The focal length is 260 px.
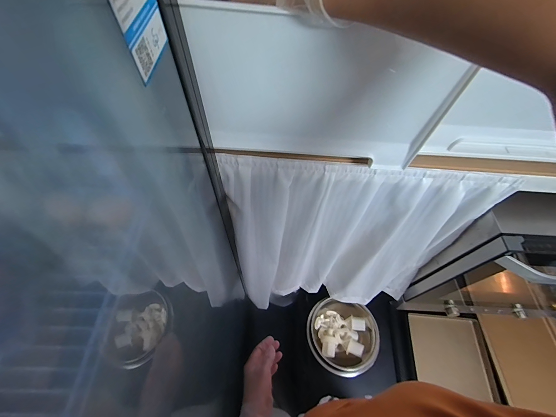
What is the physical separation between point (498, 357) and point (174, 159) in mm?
1444

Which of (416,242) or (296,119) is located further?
(416,242)

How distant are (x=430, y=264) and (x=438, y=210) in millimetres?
288

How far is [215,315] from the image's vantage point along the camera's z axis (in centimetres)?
97.6

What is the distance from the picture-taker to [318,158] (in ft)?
1.454

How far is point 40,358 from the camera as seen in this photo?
28.6 cm

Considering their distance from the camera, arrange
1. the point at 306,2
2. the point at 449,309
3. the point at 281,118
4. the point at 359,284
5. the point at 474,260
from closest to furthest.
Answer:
1. the point at 306,2
2. the point at 281,118
3. the point at 474,260
4. the point at 359,284
5. the point at 449,309

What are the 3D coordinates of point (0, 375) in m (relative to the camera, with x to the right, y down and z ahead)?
(-0.291, 0.175, 0.273)

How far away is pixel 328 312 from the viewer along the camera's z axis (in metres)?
1.009

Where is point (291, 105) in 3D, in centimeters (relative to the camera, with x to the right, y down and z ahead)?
(1.9, -14.1, 35.5)

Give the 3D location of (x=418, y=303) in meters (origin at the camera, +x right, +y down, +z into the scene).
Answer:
(0.505, 0.342, 0.935)

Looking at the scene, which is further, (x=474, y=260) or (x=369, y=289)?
(x=369, y=289)

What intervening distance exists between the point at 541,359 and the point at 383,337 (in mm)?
594

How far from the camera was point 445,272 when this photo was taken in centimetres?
69.8

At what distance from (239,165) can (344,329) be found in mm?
830

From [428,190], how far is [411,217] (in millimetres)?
83

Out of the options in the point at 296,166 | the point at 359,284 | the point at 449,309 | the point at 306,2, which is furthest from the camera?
the point at 449,309

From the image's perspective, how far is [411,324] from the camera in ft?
3.327

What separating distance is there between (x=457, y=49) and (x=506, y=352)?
1.395 m

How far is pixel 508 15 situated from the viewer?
14.6cm

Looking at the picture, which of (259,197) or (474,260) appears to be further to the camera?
(474,260)

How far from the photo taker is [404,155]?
1.332 ft

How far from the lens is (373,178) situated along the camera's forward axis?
0.482 metres
